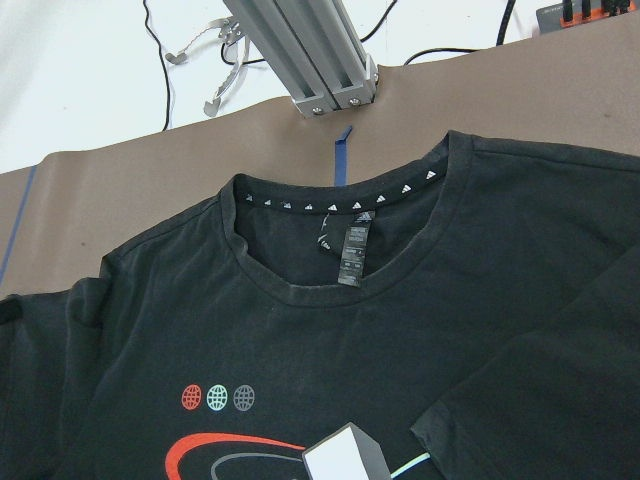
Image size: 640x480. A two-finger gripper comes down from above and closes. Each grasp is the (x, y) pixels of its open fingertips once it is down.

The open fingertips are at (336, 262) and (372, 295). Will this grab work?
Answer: No

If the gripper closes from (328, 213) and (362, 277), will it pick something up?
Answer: No

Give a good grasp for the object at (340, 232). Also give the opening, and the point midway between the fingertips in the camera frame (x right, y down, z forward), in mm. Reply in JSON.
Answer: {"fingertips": [[298, 244], [395, 250]], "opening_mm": 77, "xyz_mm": [17, 7, 336]}

